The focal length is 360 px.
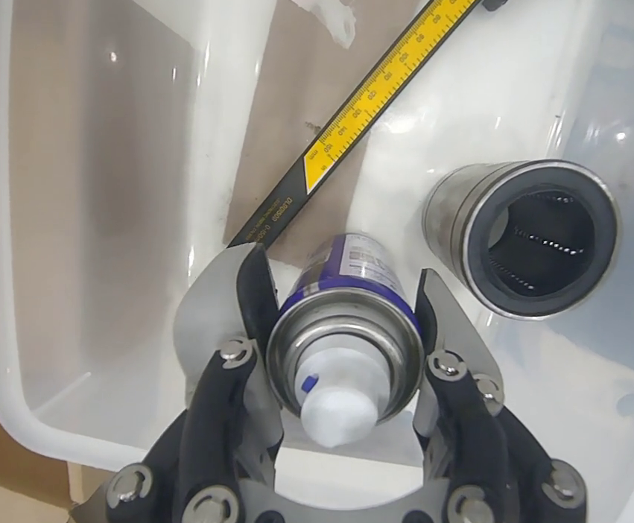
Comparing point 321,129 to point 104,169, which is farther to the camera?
point 321,129

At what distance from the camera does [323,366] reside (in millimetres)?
90

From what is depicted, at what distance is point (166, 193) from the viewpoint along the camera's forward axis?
0.574ft

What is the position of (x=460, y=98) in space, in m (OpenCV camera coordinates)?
(0.066, -0.075, 0.160)

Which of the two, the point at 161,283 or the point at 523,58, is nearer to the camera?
the point at 523,58

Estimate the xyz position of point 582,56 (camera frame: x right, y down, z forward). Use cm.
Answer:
(11.9, -9.3, 14.9)

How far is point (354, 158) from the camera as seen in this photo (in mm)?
172

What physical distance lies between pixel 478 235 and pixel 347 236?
2.94 inches

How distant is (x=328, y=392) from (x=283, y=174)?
12.1 cm

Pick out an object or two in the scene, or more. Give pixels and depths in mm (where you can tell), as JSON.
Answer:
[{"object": "spray can", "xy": [356, 261], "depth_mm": 125}, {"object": "linear bearing", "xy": [522, 238]}]

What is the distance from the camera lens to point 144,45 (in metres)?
0.133

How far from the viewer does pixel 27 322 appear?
0.354ft

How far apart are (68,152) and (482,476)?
0.137 m

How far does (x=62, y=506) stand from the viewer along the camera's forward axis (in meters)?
0.160

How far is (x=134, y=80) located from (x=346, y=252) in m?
0.099

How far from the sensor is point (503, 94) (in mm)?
158

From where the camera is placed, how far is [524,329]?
0.557 ft
